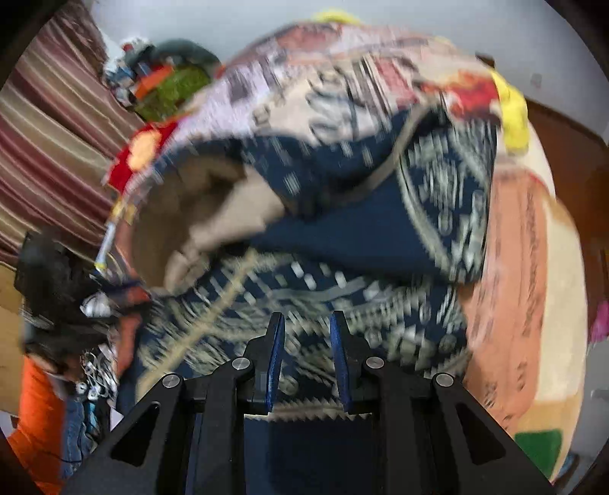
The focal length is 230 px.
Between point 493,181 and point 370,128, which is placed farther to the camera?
point 370,128

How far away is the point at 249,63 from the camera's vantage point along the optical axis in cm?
49.6

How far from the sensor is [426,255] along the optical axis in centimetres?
13.9

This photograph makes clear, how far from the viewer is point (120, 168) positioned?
21.19 inches

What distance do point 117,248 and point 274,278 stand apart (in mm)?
413

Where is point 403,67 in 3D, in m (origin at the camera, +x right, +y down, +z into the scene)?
(0.169, -0.332, 0.283)

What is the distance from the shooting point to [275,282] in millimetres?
215

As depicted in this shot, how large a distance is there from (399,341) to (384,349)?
0.012m

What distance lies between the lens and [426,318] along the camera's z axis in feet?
0.466

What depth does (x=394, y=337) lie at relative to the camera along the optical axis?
0.502 feet

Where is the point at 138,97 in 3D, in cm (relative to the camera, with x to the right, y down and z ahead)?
(-112.7, -106.8, 96.8)

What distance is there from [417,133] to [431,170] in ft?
0.145

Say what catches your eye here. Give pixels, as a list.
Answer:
- striped curtain (49,144)
- zigzag hem (308,413)
- orange sleeve (34,419)
- bedspread (514,267)

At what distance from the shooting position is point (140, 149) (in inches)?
21.02

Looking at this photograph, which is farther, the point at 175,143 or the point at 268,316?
the point at 175,143

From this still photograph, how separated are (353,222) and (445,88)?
315 mm

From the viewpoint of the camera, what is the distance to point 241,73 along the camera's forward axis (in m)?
0.495

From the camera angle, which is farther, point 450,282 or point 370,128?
point 370,128
